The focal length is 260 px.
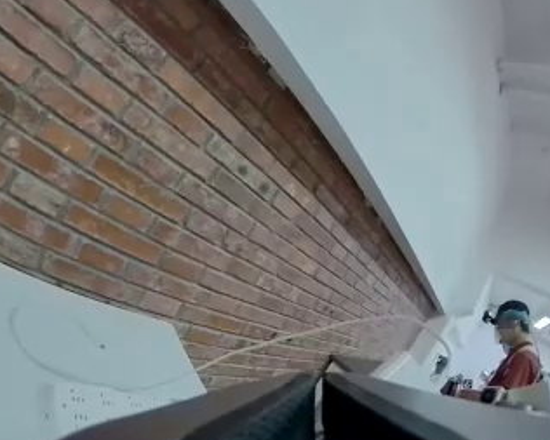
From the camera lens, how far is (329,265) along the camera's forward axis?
1.035 m

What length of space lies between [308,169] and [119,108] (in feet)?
1.775

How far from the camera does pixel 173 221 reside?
63.1 centimetres

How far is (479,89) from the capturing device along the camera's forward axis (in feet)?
3.732

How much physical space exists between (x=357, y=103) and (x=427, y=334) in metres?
2.555

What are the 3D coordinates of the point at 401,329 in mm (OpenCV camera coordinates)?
(1011, 892, 1861)

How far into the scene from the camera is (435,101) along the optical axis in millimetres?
891

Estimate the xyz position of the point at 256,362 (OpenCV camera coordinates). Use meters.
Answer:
(-0.085, 0.558, 0.954)

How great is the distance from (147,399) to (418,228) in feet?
3.916

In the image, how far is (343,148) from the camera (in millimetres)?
752

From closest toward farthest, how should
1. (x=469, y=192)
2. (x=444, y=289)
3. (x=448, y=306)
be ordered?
(x=469, y=192)
(x=444, y=289)
(x=448, y=306)

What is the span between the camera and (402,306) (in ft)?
5.584

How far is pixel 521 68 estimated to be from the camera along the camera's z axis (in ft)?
3.614

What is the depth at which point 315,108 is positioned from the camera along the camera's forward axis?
0.655 m

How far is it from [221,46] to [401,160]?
67.1cm

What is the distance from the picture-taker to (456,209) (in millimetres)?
1392

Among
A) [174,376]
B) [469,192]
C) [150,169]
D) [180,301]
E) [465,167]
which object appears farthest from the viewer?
[469,192]

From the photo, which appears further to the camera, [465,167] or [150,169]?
[465,167]

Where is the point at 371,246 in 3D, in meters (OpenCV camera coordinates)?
(0.451, 0.120, 1.173)

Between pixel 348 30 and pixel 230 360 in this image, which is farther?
pixel 230 360

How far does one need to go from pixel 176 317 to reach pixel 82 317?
10.77 inches

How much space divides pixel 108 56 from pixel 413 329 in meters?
2.654

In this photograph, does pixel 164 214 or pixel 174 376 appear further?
pixel 164 214
